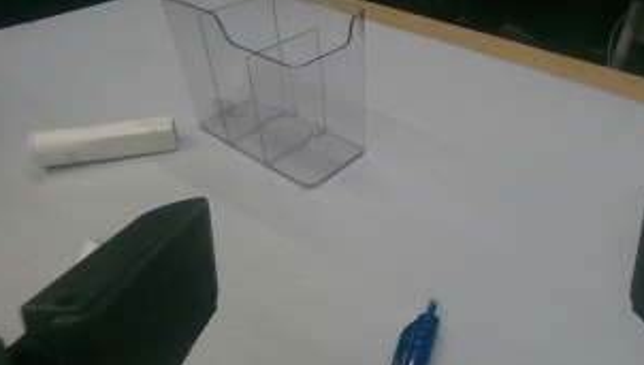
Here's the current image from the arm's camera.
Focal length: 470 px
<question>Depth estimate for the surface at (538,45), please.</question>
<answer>183 centimetres</answer>
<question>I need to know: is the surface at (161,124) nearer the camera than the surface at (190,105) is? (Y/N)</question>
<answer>Y</answer>
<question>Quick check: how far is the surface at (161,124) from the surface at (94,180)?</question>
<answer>6 centimetres</answer>
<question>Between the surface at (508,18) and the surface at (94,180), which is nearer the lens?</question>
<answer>The surface at (94,180)</answer>
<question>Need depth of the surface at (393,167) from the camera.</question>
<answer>32 centimetres</answer>
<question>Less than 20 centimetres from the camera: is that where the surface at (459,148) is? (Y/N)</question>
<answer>N</answer>
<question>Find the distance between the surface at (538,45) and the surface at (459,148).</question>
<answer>178 centimetres</answer>
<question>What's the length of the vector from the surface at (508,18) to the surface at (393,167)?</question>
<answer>192 centimetres</answer>
